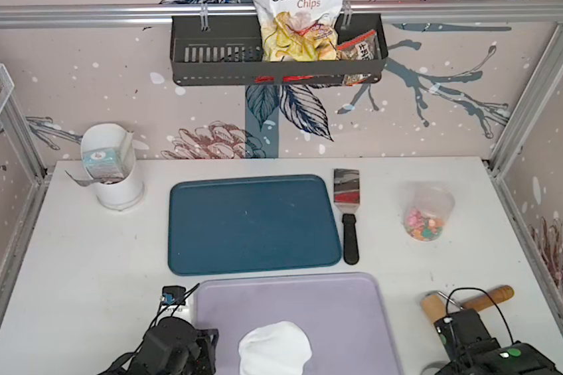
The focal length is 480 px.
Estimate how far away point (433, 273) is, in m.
1.02
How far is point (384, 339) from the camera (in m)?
0.92
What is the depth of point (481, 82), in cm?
112.2
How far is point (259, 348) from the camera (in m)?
0.92
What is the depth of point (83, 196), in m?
1.18
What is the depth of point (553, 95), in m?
1.06
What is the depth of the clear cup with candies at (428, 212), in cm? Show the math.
Opposite edges: (418, 239), (438, 186)
Physical size ≈ 12.5 cm
Size in pixels = √((438 − 418)² + (239 − 186)²) = 57 px
Depth = focal length × physical size ÷ size in pixels = 480 × 12.5 ÷ 57 = 105.3 cm
